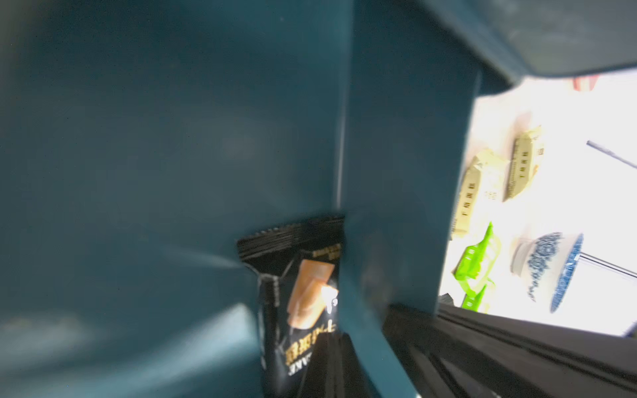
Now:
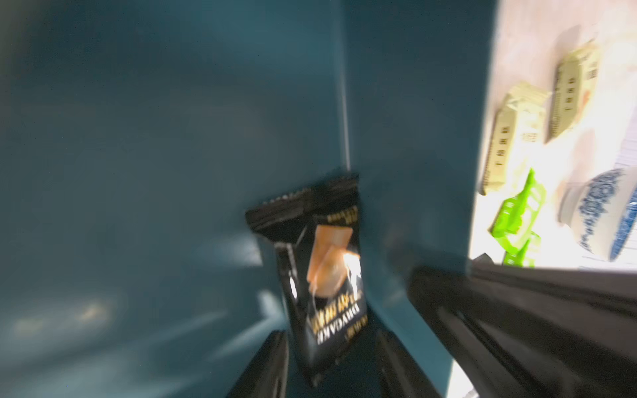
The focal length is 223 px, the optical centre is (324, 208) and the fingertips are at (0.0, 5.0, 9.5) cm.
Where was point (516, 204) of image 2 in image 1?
[477, 252]
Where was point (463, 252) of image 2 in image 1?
[433, 294]
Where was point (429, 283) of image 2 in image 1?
[402, 320]
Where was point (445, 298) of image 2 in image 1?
[415, 335]
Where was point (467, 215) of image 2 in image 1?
[440, 260]
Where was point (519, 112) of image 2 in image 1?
[483, 173]
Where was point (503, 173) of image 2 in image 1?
[467, 222]
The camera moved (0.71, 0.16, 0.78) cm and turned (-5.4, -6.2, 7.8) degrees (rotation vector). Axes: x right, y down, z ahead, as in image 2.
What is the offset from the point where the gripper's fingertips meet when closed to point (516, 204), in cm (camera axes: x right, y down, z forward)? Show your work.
In image 1: (477, 252)
Lens distortion: small
With the camera's turn undone = (477, 252) rotated by (5.4, 6.2, -7.8) degrees = (517, 209)
Shift in y = 209 - 204 = 5 px, too small to triangulate
Estimated depth ≈ 21.0 cm
Right of the camera = (x - centre x) * depth / focal length = (516 - 324) * 21.0 / 223 = 18.1 cm
Down from the camera = (y - centre y) * depth / focal length = (204 - 208) * 21.0 / 223 = -0.4 cm
Offset = (right, down, depth) - fingertips = (18.1, -0.4, 21.0) - (0.0, 5.0, 9.5) = (18.1, -5.4, 11.5) cm
Is that point where the fingertips would close? no
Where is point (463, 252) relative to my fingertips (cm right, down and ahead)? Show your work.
In image 1: (433, 294)
Lens distortion: small
With the camera's turn undone = (433, 294) rotated by (5.4, 6.2, -7.8) degrees = (471, 258)
Shift in x = 471 - 463 = 8 px, too small to triangulate
Estimated depth ≈ 8.0 cm
Right of the camera = (x - centre x) * depth / focal length = (463 - 324) * 8.0 / 223 = 5.0 cm
Down from the camera = (y - centre y) * depth / focal length = (252 - 208) * 8.0 / 223 = 1.6 cm
Offset = (right, down, depth) - fingertips = (5.0, 1.6, 8.0) - (0.0, 5.0, 9.5) = (5.0, -3.4, -1.5) cm
Is that point where the fingertips would close? no
